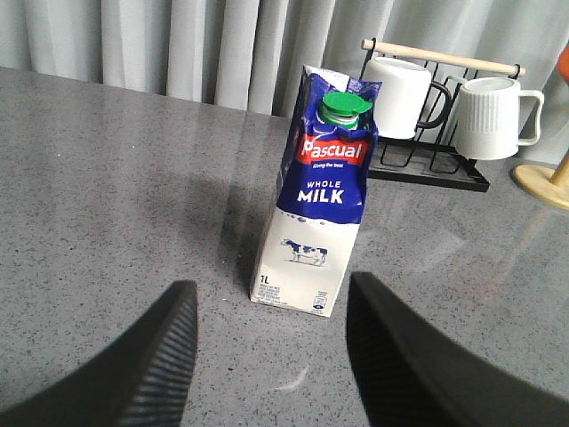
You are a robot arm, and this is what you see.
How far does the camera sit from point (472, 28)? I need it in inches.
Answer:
Its depth is about 28.3 in.
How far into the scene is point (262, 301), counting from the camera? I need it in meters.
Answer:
The camera is 0.388 m from point (262, 301).
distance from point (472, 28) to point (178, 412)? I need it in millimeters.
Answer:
774 mm or so.
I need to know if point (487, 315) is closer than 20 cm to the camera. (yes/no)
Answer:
no
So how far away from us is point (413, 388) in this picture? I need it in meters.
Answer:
It's roughly 0.074 m from the lens.
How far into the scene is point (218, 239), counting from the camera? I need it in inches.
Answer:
Roughly 18.0 in from the viewpoint.
